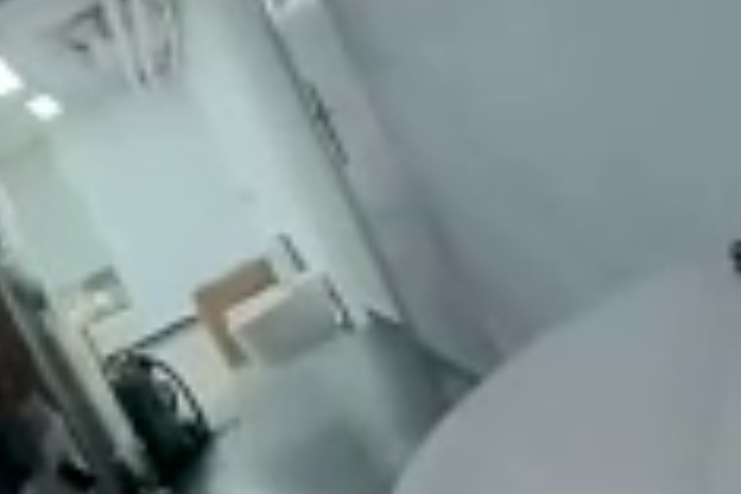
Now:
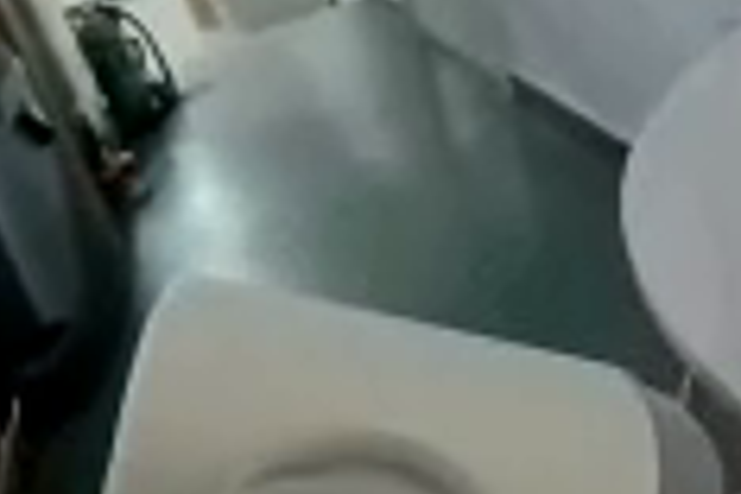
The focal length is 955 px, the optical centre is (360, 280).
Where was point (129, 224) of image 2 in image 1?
out of view
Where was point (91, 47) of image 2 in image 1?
[126, 395]
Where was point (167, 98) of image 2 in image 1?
[200, 434]
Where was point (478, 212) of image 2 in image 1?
out of view
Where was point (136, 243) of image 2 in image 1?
out of view
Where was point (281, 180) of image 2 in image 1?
out of view
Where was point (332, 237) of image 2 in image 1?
out of view
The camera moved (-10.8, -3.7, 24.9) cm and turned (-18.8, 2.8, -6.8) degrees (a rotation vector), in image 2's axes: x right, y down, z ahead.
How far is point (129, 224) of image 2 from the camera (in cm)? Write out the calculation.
In image 1: out of view, so can't triangulate
Estimated depth ≈ 271.4 cm
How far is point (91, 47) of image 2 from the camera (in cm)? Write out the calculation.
In image 1: (126, 395)
Lens distortion: too large to triangulate
Estimated depth ≈ 336.1 cm
